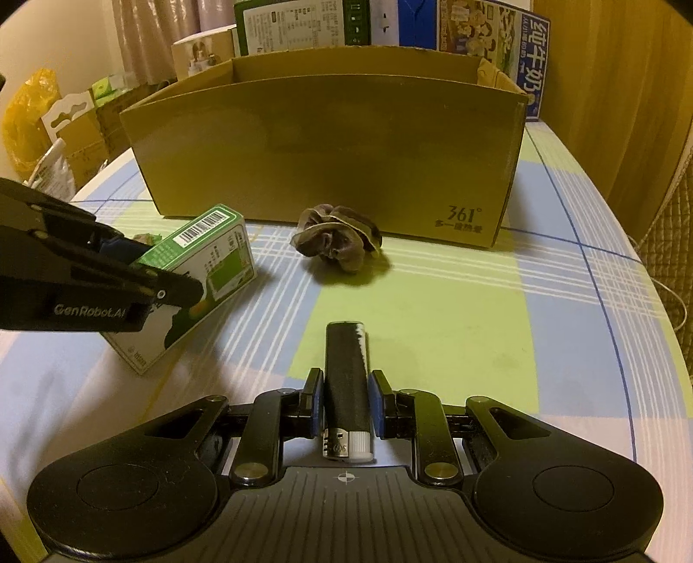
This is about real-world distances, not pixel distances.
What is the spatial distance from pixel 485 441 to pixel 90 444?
0.221m

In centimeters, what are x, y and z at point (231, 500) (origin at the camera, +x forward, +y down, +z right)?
(4.7, 3.6, -2.1)

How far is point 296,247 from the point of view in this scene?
0.684 feet

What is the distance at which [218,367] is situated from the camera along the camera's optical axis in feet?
0.608

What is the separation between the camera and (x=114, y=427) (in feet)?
0.503

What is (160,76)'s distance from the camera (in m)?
1.288

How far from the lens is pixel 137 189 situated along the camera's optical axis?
36.4cm

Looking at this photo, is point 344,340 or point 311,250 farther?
point 311,250

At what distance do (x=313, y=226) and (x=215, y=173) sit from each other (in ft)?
0.388

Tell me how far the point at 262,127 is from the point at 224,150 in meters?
0.043

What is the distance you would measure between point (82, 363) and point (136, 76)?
2.024 meters

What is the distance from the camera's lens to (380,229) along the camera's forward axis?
257 mm

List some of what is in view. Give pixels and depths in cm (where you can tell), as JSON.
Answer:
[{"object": "checked tablecloth", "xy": [433, 329], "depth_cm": 19.8}, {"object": "black lighter", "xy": [347, 373], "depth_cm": 14.7}, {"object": "yellow bag", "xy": [30, 117]}, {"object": "cardboard box", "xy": [329, 152], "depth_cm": 21.2}]

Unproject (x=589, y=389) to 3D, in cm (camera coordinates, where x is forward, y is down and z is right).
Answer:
(15.7, 5.7, 15.4)

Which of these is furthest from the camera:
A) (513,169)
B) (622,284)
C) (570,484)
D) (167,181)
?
(167,181)

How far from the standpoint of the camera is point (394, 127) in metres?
0.187

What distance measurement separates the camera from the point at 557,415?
150mm

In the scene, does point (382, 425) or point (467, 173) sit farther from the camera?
point (467, 173)
